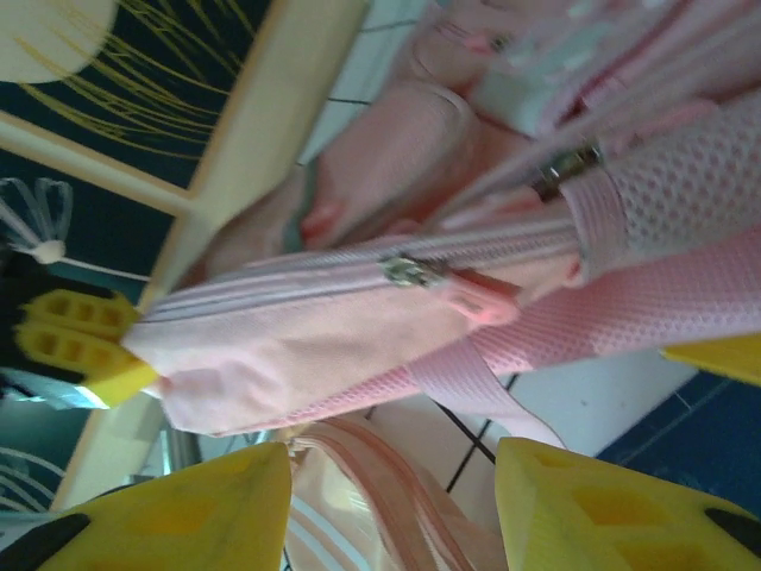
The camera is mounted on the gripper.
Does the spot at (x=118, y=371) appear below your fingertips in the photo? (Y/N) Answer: N
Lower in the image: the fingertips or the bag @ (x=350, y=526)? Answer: The bag @ (x=350, y=526)
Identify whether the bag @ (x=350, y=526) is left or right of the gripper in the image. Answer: Left
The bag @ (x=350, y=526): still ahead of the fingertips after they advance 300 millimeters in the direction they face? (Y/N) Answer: N
